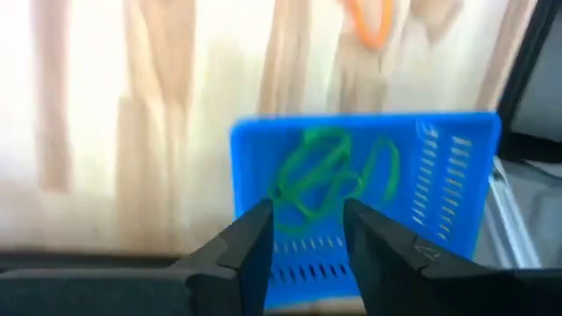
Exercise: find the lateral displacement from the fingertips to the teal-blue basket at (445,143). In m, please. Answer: Best guess: 0.101 meters right.
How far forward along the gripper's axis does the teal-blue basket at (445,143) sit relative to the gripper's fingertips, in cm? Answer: Close to 9.0 centimeters.
